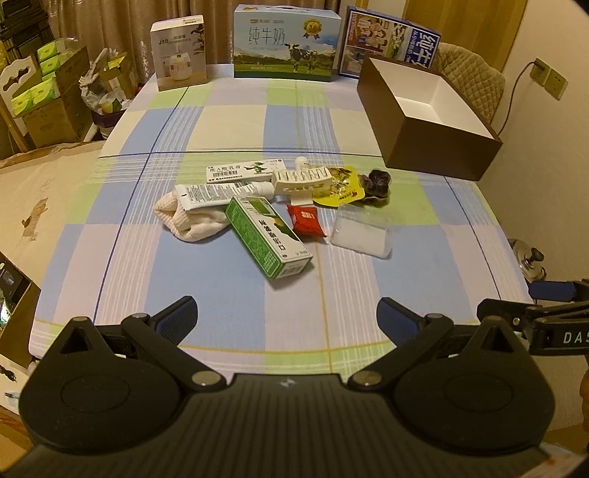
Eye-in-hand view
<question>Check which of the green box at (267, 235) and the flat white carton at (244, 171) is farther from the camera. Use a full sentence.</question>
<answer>Of the green box at (267, 235) and the flat white carton at (244, 171), the camera is farther from the flat white carton.</answer>
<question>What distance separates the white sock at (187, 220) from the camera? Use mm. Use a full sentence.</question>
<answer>The white sock at (187, 220) lies at roughly 335 millimeters from the camera.</answer>
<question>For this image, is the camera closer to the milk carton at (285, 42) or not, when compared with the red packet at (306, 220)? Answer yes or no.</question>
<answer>no</answer>
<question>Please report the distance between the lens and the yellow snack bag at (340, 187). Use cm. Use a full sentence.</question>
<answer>In camera coordinates, the yellow snack bag at (340, 187) has a depth of 42.5 centimeters.</answer>
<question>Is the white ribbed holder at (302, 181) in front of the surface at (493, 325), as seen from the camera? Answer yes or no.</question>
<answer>no</answer>
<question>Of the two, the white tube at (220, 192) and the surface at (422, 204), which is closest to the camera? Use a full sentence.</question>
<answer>In the comparison between the white tube at (220, 192) and the surface at (422, 204), the closer to the camera is the white tube at (220, 192).</answer>
